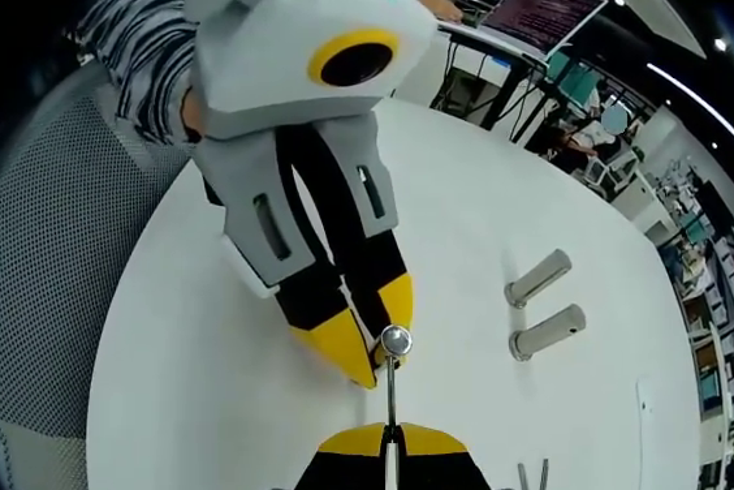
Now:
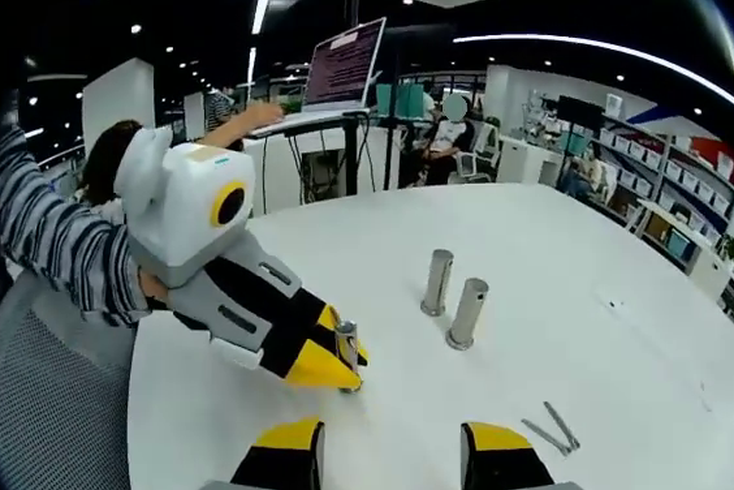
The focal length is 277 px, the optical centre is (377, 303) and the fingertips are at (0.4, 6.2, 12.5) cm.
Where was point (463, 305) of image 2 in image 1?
[549, 324]
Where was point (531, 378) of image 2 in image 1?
[549, 430]
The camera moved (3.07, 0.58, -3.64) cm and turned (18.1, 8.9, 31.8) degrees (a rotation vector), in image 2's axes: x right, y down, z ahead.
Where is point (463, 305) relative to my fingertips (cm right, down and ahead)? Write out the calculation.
Same point in image 1: (549, 324)
Lens distortion: too large to triangulate
Depth by eye: about 22.0 cm
Right of the camera: about 7.1 cm
Down from the camera: about 0.1 cm
From the fingertips = (right, down, depth) - fingertips = (7.1, 0.1, 22.0) - (0.4, 6.2, 12.5) = (6.7, -6.1, 9.5) cm
Would the fingertips close on that exact spot? no
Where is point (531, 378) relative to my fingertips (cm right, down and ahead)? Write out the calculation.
Same point in image 1: (549, 430)
Lens distortion: too large to triangulate
Depth by eye: about 21.3 cm
Right of the camera: about 13.8 cm
Down from the camera: about 6.7 cm
From the fingertips = (right, down, depth) - fingertips = (13.8, 6.7, 21.3) - (0.4, 6.2, 12.5) = (13.4, 0.5, 8.8) cm
Would the fingertips close on that exact spot? no
